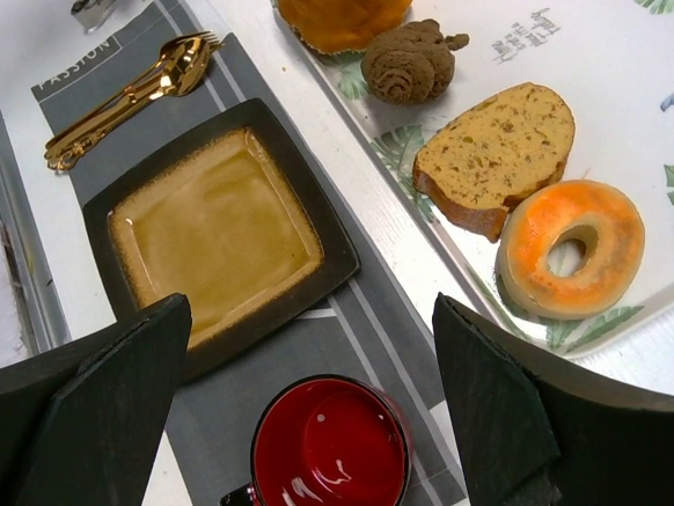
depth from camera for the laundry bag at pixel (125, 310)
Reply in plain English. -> I can't see the laundry bag here.
